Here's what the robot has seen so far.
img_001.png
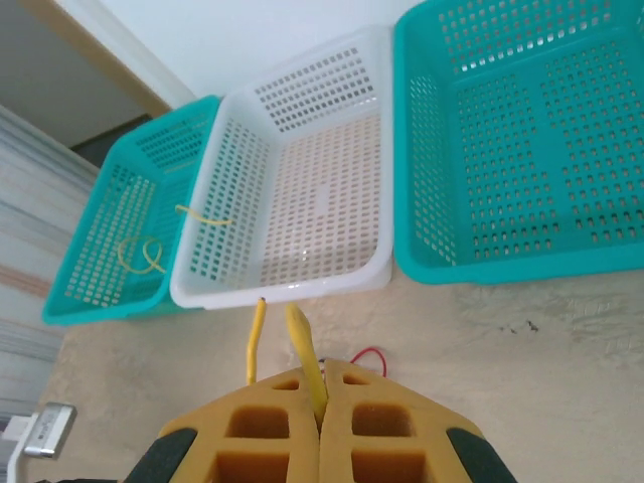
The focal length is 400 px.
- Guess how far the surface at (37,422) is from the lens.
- ~33.9cm
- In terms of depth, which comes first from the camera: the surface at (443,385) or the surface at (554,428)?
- the surface at (554,428)
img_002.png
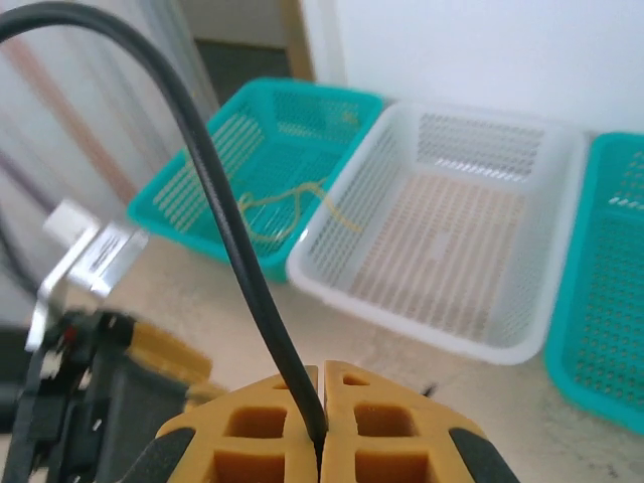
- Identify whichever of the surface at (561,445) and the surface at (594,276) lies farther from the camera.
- the surface at (594,276)
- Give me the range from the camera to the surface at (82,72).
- ~63.0cm
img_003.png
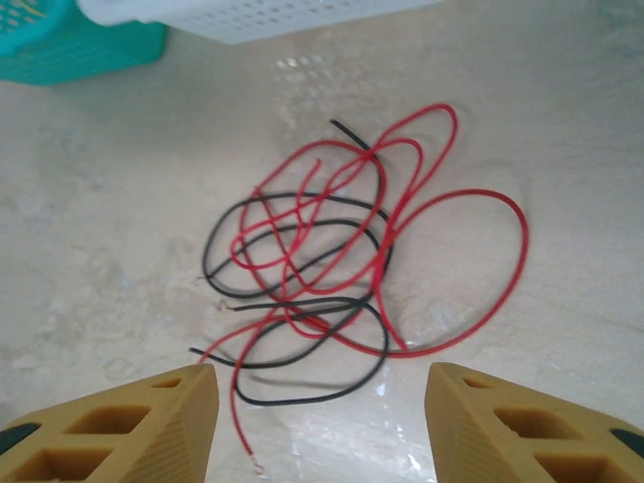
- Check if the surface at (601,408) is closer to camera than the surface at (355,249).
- yes
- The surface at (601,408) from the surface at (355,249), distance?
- ~15.5cm
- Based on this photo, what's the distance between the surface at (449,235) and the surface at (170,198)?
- ~23.4cm
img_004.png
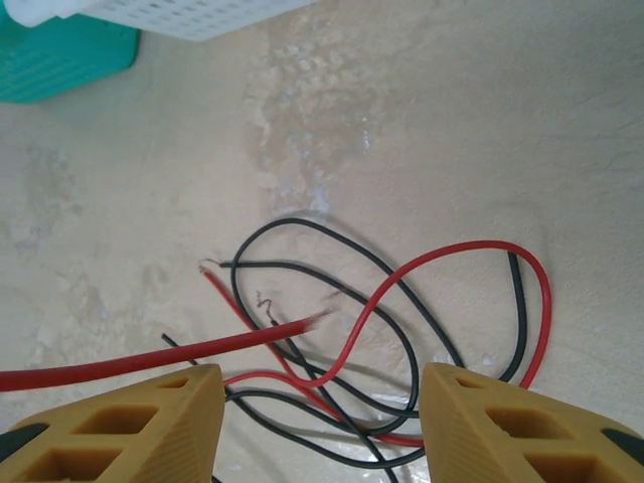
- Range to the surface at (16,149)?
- ~44.0cm
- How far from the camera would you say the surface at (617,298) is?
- ~14.8cm
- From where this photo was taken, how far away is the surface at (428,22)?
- ~19.6cm
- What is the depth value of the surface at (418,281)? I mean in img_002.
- ~51.2cm
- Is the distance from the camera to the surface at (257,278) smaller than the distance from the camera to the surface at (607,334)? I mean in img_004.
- no
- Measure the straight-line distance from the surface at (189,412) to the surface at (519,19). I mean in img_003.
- ~26.3cm
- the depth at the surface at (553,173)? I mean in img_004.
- ~16.2cm
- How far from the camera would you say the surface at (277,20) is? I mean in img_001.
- ~57.1cm
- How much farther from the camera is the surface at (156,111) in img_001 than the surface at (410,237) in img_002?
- 20.7cm
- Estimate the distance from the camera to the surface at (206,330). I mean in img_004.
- ~26.1cm
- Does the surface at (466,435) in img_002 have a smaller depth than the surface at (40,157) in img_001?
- yes
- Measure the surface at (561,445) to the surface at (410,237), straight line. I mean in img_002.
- ~28.7cm
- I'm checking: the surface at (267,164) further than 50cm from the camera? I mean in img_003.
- no
